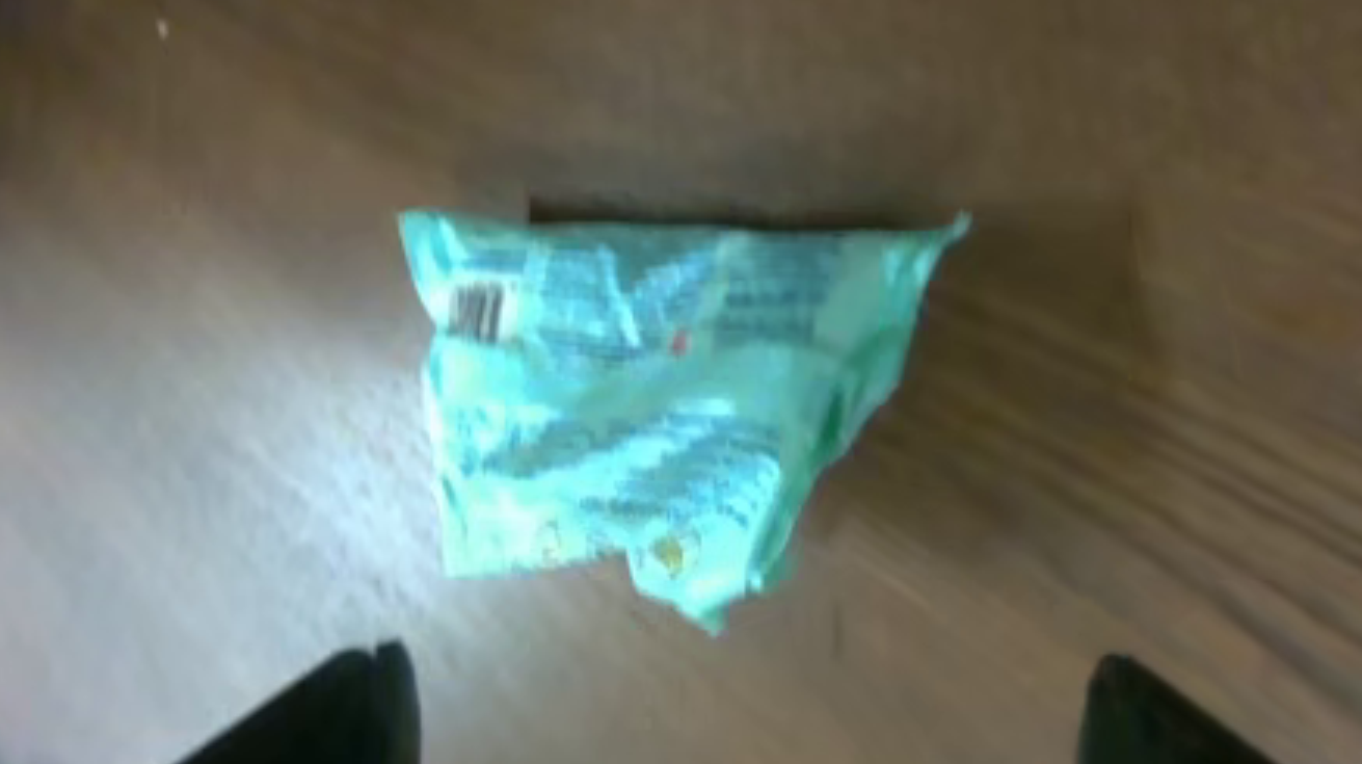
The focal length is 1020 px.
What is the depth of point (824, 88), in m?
0.20
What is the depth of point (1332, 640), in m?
0.15
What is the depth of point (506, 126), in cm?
23.7
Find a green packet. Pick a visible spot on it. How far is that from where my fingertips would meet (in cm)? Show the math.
Where the fingertips would meet: pixel (718, 712), depth ≈ 9.5 cm
Green packet: pixel (662, 369), depth ≈ 17.3 cm
Forward = object depth - fingertip depth = 17.3 - 9.5 = 7.8 cm
Right of the fingertips ≈ -1.0 cm
Down from the fingertips ≈ -3.0 cm
Straight-line distance = √(forward² + right² + down²) = √(7.8² + (-1.0)² + (-3.0)²) = 8.4 cm
